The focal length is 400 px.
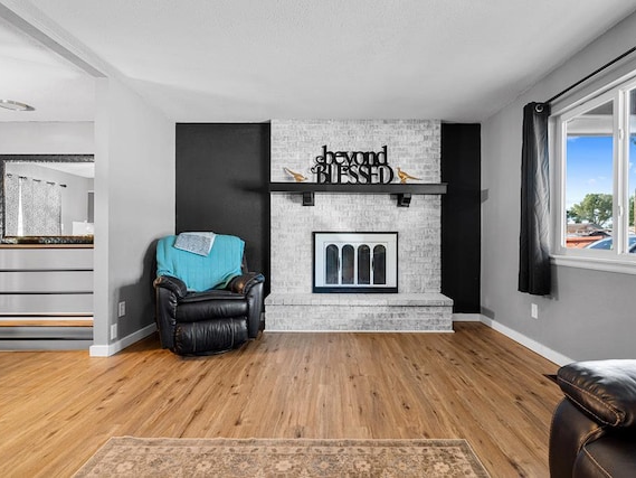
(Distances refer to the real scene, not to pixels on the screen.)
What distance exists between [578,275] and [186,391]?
9.80 ft

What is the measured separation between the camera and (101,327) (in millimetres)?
3531

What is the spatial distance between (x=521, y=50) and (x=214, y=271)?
3401 millimetres

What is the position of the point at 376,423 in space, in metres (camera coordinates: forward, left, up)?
(2.19, -0.32, -1.02)

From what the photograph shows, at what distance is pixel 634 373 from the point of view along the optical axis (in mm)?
1107

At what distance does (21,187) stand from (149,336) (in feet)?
8.51

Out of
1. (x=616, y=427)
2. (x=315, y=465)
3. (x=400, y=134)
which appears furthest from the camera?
(x=400, y=134)

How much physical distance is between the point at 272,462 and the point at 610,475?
1355 mm

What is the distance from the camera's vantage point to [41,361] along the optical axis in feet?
11.2

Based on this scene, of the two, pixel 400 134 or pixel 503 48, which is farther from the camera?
pixel 400 134

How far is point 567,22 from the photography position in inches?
101

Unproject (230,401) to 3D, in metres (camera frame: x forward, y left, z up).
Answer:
(2.53, 0.55, -1.02)

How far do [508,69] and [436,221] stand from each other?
1.97m

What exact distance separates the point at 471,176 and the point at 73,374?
4.62m

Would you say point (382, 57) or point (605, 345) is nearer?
point (605, 345)

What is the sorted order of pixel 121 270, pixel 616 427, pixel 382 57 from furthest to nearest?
pixel 121 270 > pixel 382 57 > pixel 616 427

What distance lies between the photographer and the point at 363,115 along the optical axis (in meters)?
4.71

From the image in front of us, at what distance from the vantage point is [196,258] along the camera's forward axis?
4165 millimetres

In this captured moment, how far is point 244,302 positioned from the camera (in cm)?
358

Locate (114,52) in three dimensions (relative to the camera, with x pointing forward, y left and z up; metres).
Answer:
(3.11, 1.56, 1.44)

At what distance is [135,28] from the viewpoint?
9.00 ft

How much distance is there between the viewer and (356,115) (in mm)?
4715

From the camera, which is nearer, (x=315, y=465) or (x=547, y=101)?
(x=315, y=465)
